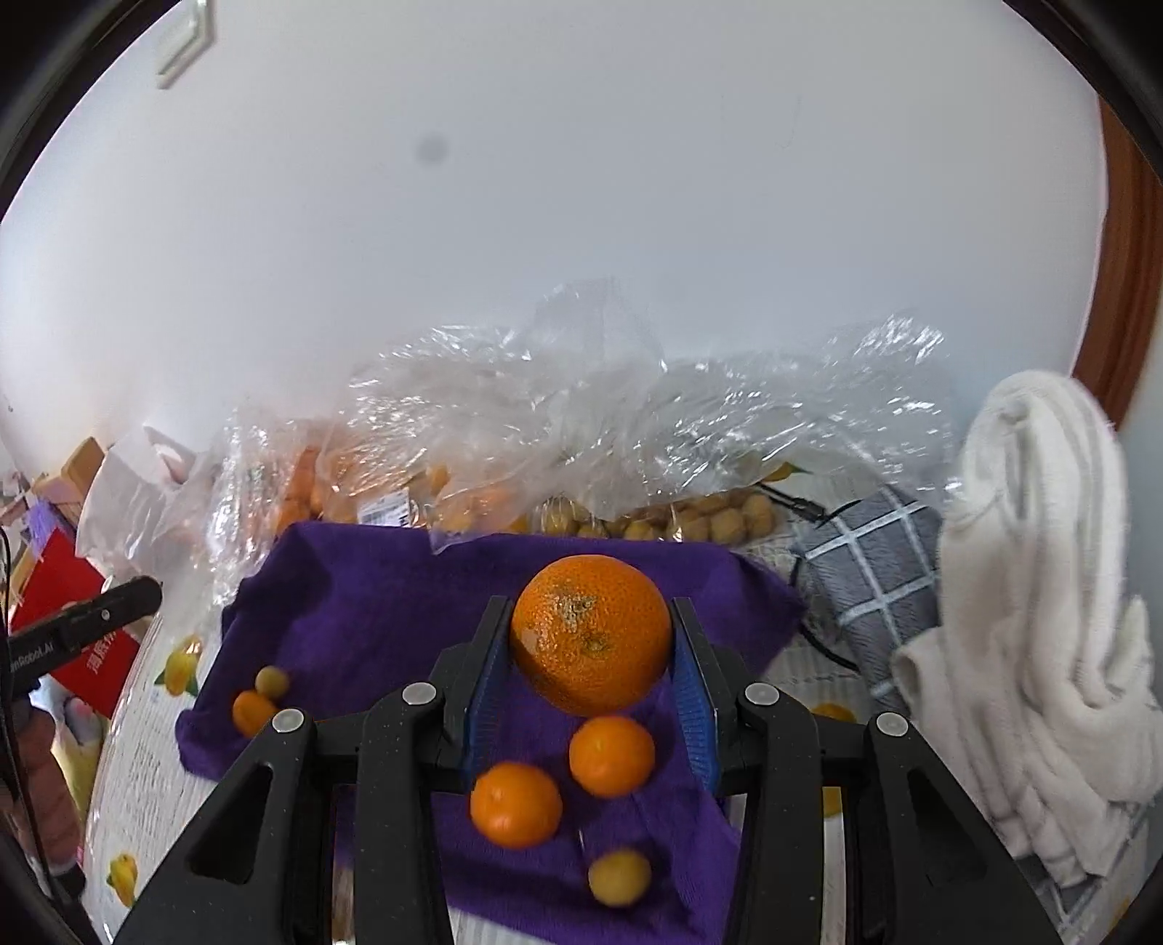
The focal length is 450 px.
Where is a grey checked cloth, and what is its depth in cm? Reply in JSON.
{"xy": [873, 568], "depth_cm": 20.7}
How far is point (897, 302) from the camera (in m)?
0.246
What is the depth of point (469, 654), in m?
0.088
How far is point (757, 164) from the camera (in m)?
0.204
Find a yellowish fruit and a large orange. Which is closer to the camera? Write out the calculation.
Yellowish fruit: at (620, 878), depth ≈ 13.4 cm
Large orange: at (591, 633), depth ≈ 10.0 cm
Comparison: 10.0 < 13.4
Closer to the camera: large orange
